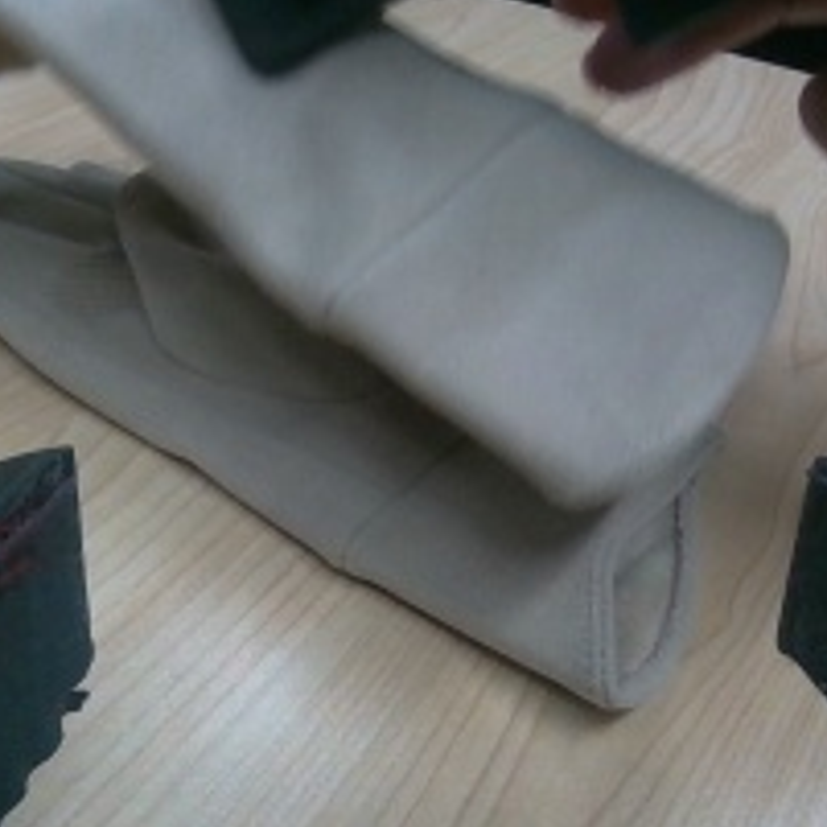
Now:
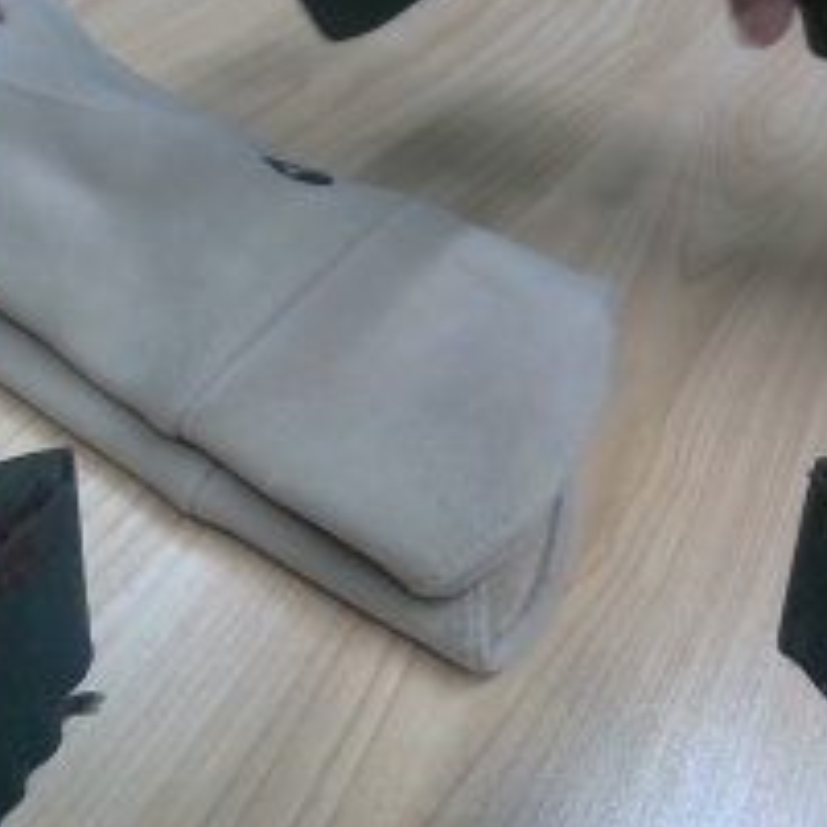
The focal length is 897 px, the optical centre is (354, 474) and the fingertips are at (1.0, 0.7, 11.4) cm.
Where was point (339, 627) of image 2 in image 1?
[478, 675]
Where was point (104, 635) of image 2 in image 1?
[263, 684]
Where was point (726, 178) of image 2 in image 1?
out of view
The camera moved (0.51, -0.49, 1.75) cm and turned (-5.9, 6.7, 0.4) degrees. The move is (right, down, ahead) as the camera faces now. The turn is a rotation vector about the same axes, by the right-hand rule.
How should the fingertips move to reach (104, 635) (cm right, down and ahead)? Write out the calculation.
In image 1: (263, 684)
Lens distortion: small
Corrected for the turn = (263, 684) rotated by (5.9, -6.7, -0.4) degrees = (159, 592)
Parallax in x = 159 − 104 = 55 px
Pixels from centre = 159 − 354 = -195 px
Depth = (focal length × move right − pixels from centre × move ahead) ÷ parallax = (897 × 0.51 − (-195) × 1.75) ÷ 55 = (457.47 − (-341.25)) ÷ 55 = 798.72 ÷ 55 = 14.5 cm
Right of the camera = (x − centre x) × depth ÷ focal length = (104 − 354) × 14.5 ÷ 897 = -4.0 cm
Down from the camera = (y − centre y) × depth ÷ focal length = (635 − 474) × 14.5 ÷ 897 = 2.6 cm
Offset = (right, down, depth) − fingertips = (-4.0, 2.6, 14.5) − (1.0, 0.7, 11.4) = (-5.0, 1.9, 3.1) cm
Between the fingers? no
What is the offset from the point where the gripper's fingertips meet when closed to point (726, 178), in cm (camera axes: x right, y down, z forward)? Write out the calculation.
In image 1: out of view, so can't triangulate
Depth ≈ 26.7 cm
Right of the camera ≈ 11.2 cm
Down from the camera ≈ -8.9 cm
Offset = (right, down, depth) − fingertips = (11.2, -8.9, 26.7) − (1.0, 0.7, 11.4) = (10.2, -9.6, 15.3) cm
Between the fingers? no
